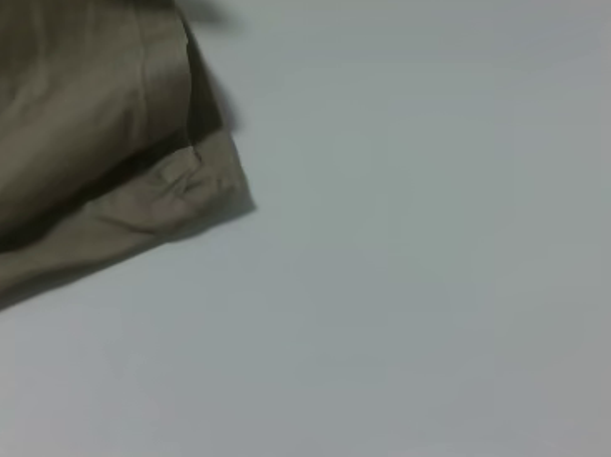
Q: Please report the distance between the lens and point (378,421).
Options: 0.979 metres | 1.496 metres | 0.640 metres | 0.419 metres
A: 0.419 metres
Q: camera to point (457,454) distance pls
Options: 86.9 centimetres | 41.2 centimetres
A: 41.2 centimetres
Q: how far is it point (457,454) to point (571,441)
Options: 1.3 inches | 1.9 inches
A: 1.9 inches
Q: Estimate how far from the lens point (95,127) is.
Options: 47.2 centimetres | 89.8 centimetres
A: 47.2 centimetres
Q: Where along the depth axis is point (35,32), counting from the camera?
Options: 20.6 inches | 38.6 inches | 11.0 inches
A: 20.6 inches
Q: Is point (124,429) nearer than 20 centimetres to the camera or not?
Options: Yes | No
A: No
